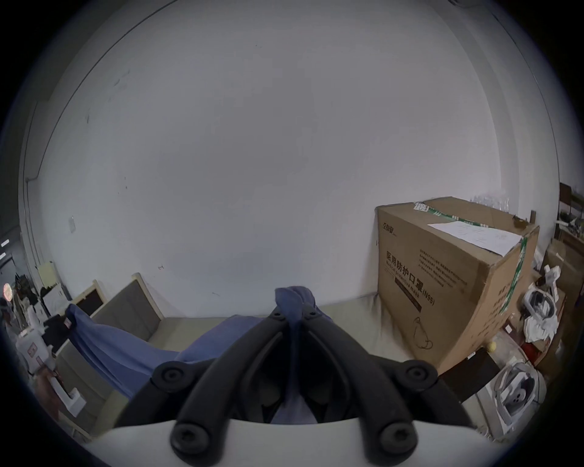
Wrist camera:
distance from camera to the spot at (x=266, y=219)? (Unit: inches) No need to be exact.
approximately 31 in
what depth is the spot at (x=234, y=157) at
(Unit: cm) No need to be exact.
approximately 70 cm
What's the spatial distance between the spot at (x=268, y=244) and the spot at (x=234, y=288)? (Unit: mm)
approximately 338 mm
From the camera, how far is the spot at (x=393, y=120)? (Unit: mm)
approximately 625 mm
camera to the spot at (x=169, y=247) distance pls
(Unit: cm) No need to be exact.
approximately 83 cm
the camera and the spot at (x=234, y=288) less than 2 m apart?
yes
